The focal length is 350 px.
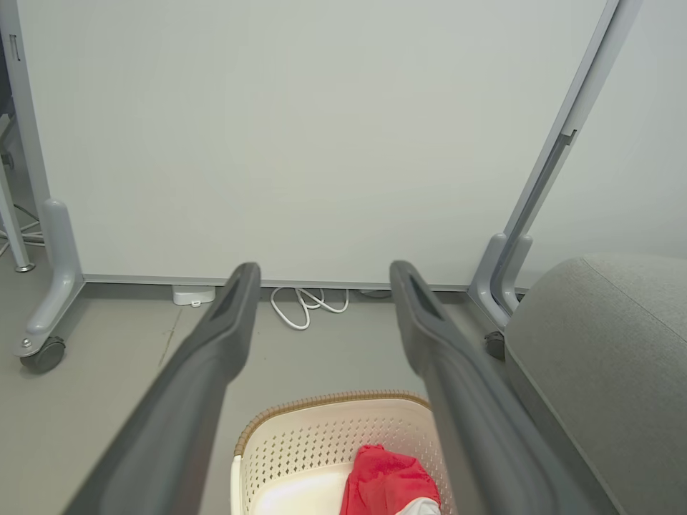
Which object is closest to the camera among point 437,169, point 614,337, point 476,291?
point 614,337

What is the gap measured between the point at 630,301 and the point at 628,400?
0.14m

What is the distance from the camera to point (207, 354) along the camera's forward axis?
0.247 ft

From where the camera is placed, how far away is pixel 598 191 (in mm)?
839

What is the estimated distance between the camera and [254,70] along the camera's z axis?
1.843ft

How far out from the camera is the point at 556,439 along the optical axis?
55.8 centimetres

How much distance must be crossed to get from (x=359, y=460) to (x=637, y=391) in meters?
0.38

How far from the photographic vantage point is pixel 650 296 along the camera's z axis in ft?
1.61

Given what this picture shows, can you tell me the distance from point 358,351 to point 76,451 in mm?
512

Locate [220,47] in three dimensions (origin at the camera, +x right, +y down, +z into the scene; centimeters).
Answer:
(-19.5, -33.4, 53.5)

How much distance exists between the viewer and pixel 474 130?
2.285 ft

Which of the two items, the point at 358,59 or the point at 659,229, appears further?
the point at 659,229

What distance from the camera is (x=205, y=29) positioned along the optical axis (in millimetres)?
518

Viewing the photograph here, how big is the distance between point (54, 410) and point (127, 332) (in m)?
0.18

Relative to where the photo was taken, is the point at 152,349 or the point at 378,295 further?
the point at 378,295

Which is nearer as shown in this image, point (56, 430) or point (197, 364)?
point (197, 364)

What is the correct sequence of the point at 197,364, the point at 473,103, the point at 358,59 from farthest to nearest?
the point at 473,103
the point at 358,59
the point at 197,364

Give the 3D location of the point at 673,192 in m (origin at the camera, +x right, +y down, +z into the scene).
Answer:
(0.847, -0.166, 0.874)

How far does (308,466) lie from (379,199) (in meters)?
0.50

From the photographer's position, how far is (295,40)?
550mm

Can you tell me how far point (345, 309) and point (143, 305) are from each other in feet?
1.52

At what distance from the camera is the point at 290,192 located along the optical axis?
692 mm

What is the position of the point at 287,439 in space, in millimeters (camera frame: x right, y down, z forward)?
(-75, 247, 477)
